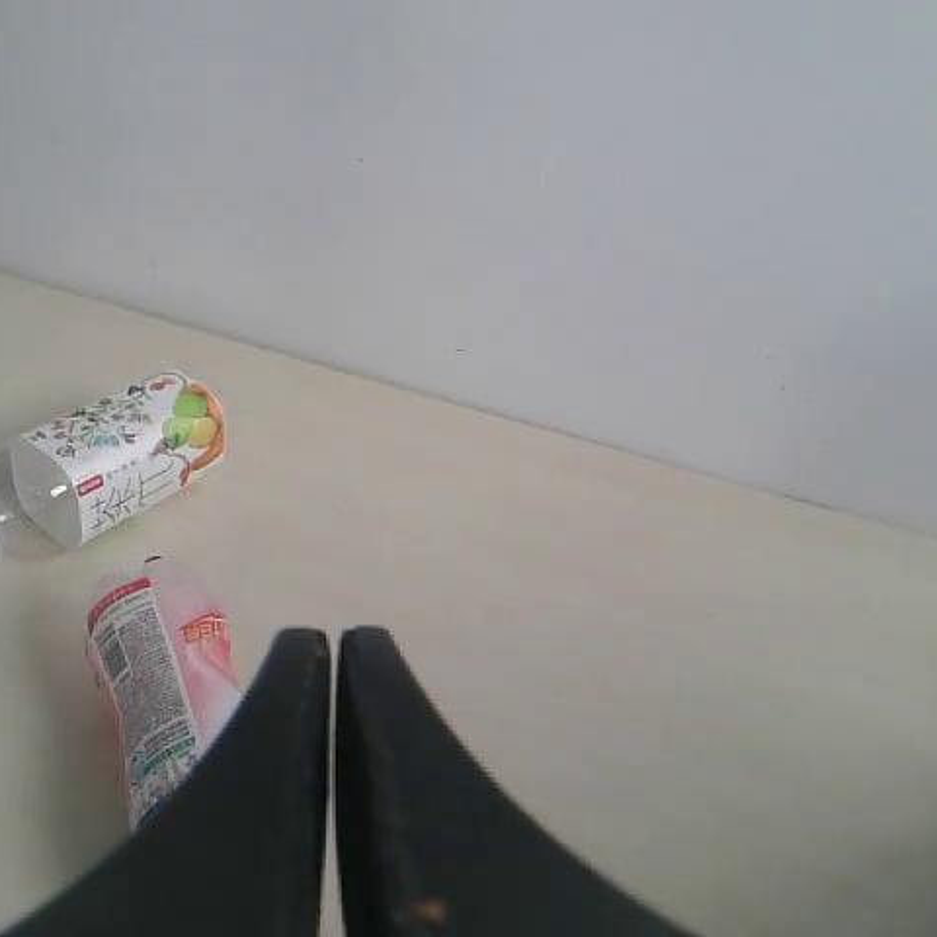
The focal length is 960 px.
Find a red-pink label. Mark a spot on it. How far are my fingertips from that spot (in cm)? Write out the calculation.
Where the fingertips would meet: pixel (341, 700), depth ≈ 12.0 cm
Red-pink label: pixel (153, 680), depth ≈ 41.2 cm
Forward = object depth − fingertip depth = 41.2 − 12.0 = 29.2 cm
Right of the fingertips ≈ -7.7 cm
Down from the fingertips ≈ 7.3 cm
Distance = √(forward² + right² + down²) = √(29.2² + (-7.7)² + 7.3²) = 31.1 cm
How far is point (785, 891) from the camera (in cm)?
43.6
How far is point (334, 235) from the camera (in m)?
0.665
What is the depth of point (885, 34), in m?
0.483
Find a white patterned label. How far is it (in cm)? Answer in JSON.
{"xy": [108, 467], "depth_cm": 53.1}
